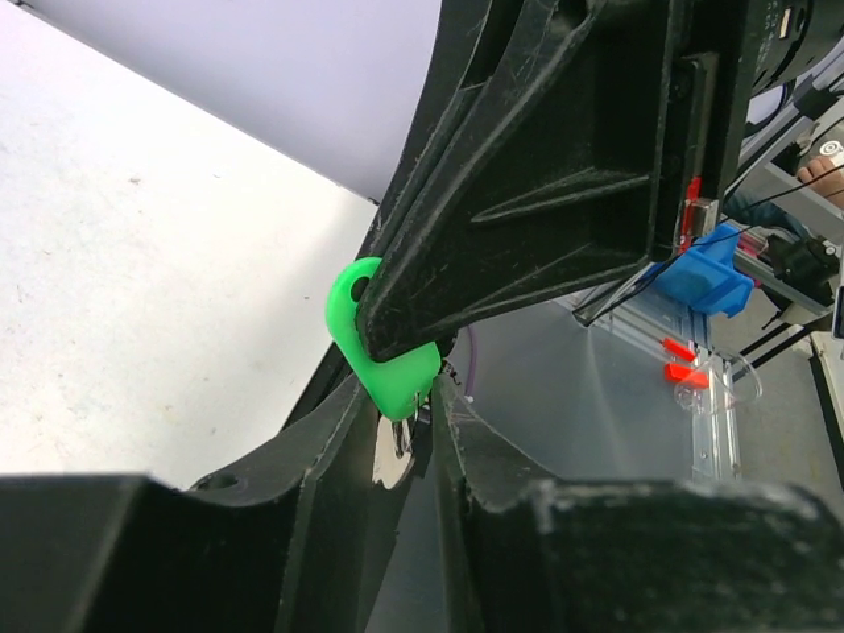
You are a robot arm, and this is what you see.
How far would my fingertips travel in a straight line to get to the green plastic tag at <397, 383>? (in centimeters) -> 2.1 cm
